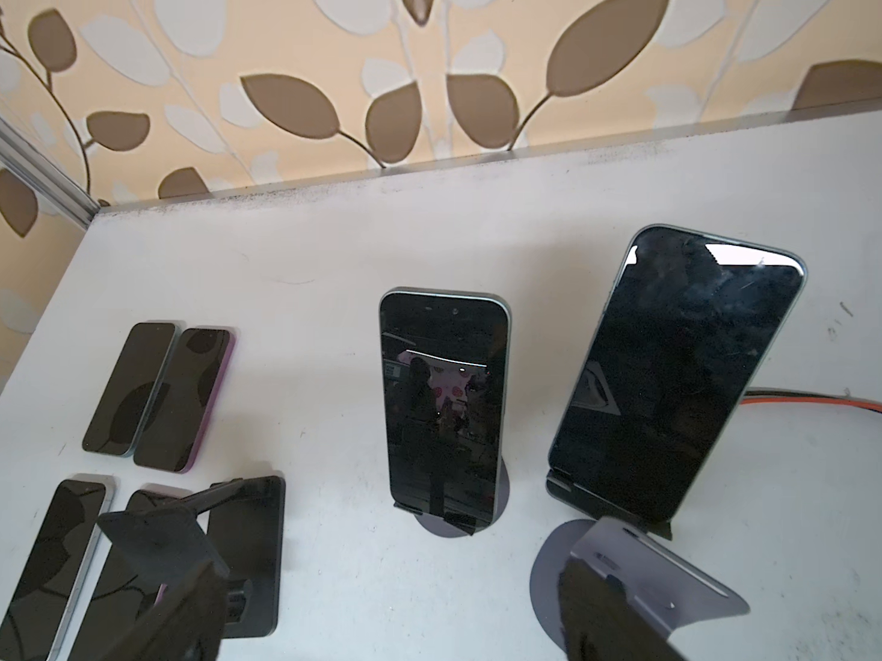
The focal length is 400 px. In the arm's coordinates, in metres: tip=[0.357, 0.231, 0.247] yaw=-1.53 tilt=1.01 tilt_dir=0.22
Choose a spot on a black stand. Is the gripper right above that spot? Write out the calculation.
Black stand: at (158, 537)
Going straight down, the gripper lands at: (477, 595)
Gap right in the image ~ -0.190 m
Gap up in the image ~ 0.029 m
Image right, in the arm's axes = (cos(yaw), sin(yaw)) = (cos(-1.53), sin(-1.53)) = (0.041, -0.999)
Image up, in the arm's axes = (-sin(yaw), cos(yaw)) = (0.999, 0.041)
Move = gap right * image right + gap up * image up = -0.190 * (0.041, -0.999) + 0.029 * (0.999, 0.041) = (0.021, 0.191) m
Goal = tip + move = (0.357, 0.231) + (0.021, 0.191) = (0.378, 0.422) m
Length of the move = sqrt(0.021**2 + 0.191**2) = 0.192 m
Lined up (within 0.02 m)? 0.192 >= 0.02, so no
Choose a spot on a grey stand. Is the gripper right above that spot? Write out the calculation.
Grey stand: at (675, 597)
Going straight down, the gripper lands at: (477, 595)
Gap right in the image ~ 0.098 m
Gap up in the image ~ -0.002 m
Image right, in the arm's axes = (cos(yaw), sin(yaw)) = (cos(-1.53), sin(-1.53)) = (0.041, -0.999)
Image up, in the arm's axes = (-sin(yaw), cos(yaw)) = (0.999, 0.041)
Move = gap right * image right + gap up * image up = 0.098 * (0.041, -0.999) + (-0.002) * (0.999, 0.041) = (0.002, -0.098) m
Goal = tip + move = (0.357, 0.231) + (0.002, -0.098) = (0.359, 0.133) m
Length of the move = sqrt(0.002**2 + (-0.098)**2) = 0.098 m
Lined up (within 0.02 m)? 0.098 >= 0.02, so no
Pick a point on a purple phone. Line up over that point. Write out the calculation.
Purple phone: at (194, 369)
Going straight down, the gripper lands at: (477, 595)
Gap right in the image ~ -0.284 m
Gap up in the image ~ 0.202 m
Image right, in the arm's axes = (cos(yaw), sin(yaw)) = (cos(-1.53), sin(-1.53)) = (0.041, -0.999)
Image up, in the arm's axes = (-sin(yaw), cos(yaw)) = (0.999, 0.041)
Move = gap right * image right + gap up * image up = -0.284 * (0.041, -0.999) + 0.202 * (0.999, 0.041) = (0.190, 0.292) m
Goal = tip + move = (0.357, 0.231) + (0.190, 0.292) = (0.547, 0.523) m
Length of the move = sqrt(0.190**2 + 0.292**2) = 0.348 m
Lined up already (within 0.02 m)? 0.348 >= 0.02, so no
